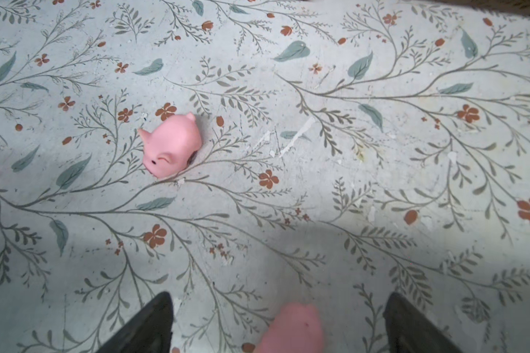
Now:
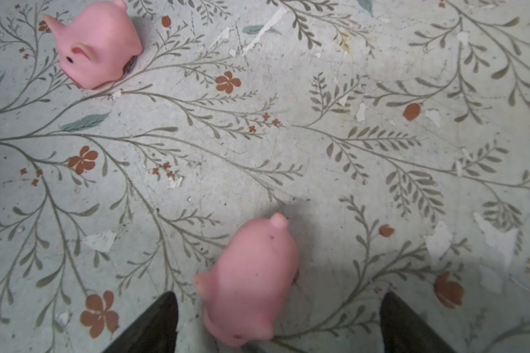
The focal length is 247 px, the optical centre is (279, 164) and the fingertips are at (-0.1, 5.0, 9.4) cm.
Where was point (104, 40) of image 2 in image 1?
[179, 147]
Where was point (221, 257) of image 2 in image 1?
[267, 334]
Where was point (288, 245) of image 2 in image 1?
[318, 331]
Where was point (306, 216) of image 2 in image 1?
[327, 298]
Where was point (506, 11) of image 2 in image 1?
[486, 137]
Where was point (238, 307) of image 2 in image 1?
out of view
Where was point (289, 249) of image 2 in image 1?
[319, 334]
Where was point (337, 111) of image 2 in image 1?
[353, 211]
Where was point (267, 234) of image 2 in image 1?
[303, 321]
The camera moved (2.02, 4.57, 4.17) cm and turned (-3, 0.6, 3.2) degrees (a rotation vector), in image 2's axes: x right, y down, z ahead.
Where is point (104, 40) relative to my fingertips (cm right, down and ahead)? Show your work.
Same point in image 1: (179, 147)
Lens distortion: small
With the camera's turn undone = (179, 147) rotated by (3, -0.6, -3.2) degrees = (174, 140)
Disparity in y = 140 - 40 = 100 px
Pixels from centre = 140 - 164 = -24 px
Depth = (focal length * move down - pixels from centre * move ahead) / disparity = (247 * 4.57 - (-24) * 4.17) / 100 = (1128.79 - (-100.08)) / 100 = 1228.87 / 100 = 12.3 cm
Right of the camera: about -8.7 cm
Down from the camera: about -5.8 cm
From the fingertips = (right, down, depth) - fingertips = (-8.7, -5.8, 12.3) - (-0.1, 5.0, 9.4) = (-8.6, -10.8, 2.9) cm
Is that point where the fingertips would close? no
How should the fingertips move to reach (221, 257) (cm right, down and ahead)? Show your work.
Same point in image 1: (267, 334)
Lens distortion: small, but non-square pixels can throw off triangulation
Depth by eye: about 9.8 cm
Right of the camera: about -2.3 cm
Down from the camera: about 3.4 cm
From the fingertips = (right, down, depth) - fingertips = (-2.3, 3.4, 9.8) - (-0.1, 5.0, 9.4) = (-2.2, -1.6, 0.4) cm
Is that point where the fingertips would close? maybe
